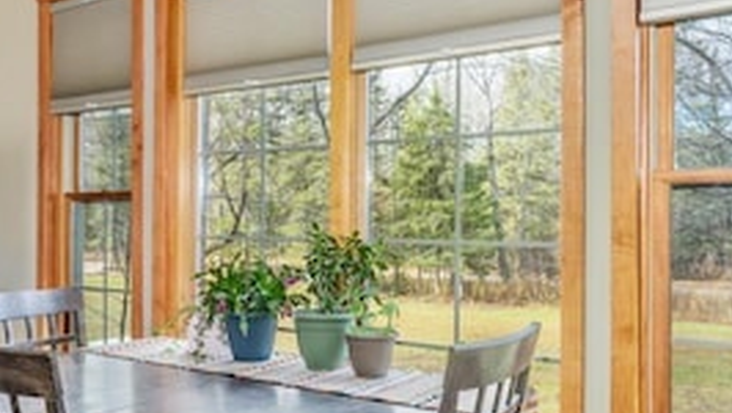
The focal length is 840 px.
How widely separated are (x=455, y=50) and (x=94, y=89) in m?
1.87

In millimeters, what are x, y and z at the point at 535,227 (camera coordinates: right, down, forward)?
(502, 70, 2610)

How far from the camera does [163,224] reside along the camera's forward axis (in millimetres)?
3426

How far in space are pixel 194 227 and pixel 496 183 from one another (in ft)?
4.53

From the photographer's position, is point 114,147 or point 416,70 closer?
point 416,70

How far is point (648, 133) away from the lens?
2372 millimetres

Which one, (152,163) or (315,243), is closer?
(315,243)

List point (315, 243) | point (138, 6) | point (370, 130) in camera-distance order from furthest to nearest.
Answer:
1. point (138, 6)
2. point (370, 130)
3. point (315, 243)

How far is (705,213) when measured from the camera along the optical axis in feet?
7.67

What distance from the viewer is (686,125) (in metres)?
2.37

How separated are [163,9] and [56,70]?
821 mm

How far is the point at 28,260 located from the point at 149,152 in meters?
1.00

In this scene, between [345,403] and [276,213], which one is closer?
[345,403]

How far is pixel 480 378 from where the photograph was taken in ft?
5.40

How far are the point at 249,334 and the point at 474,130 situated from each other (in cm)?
97

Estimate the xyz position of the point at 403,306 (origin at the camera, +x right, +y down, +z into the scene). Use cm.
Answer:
(12, 35, 286)

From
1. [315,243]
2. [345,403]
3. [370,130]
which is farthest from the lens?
[370,130]

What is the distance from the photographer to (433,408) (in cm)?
199

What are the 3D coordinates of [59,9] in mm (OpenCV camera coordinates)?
(-1482, -939, 3989)

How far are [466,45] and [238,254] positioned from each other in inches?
49.0

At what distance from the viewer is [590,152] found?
2.42 m

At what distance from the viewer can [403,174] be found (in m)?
2.91

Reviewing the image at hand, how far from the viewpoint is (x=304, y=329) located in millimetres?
2400
